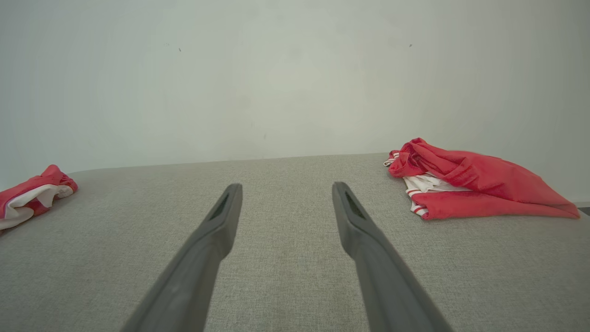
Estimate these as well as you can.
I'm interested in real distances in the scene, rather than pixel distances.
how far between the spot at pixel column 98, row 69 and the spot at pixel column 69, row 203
about 434 mm

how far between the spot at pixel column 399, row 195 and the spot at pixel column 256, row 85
about 449 mm

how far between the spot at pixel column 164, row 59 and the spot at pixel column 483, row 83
about 817 mm

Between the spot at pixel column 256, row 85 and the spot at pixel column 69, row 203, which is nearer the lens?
the spot at pixel column 69, row 203

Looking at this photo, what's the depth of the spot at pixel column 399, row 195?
about 316 mm

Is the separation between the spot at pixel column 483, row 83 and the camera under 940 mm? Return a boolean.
true

